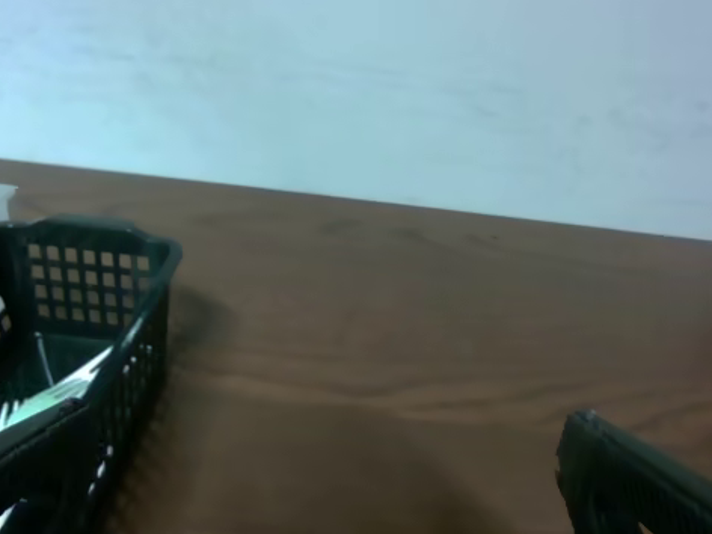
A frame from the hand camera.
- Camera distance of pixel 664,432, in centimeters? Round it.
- Around 35 centimeters.
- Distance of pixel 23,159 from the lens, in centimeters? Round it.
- Around 58 centimeters.
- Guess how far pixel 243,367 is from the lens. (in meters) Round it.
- Around 0.34 meters.
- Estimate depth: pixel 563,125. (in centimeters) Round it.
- Around 57 centimeters.
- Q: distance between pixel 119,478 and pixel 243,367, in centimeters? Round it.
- Around 11 centimeters.
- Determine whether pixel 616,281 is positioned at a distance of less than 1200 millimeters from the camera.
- Yes.
